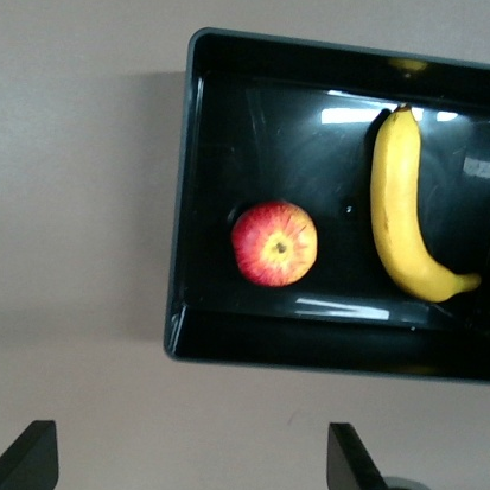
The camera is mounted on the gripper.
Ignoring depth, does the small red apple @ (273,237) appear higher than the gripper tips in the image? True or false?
True.
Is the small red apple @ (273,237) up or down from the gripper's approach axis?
up
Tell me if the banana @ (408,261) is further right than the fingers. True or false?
True.
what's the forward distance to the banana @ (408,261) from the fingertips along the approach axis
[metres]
0.253
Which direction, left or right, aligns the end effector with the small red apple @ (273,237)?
right
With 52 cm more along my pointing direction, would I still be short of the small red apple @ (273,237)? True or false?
False.
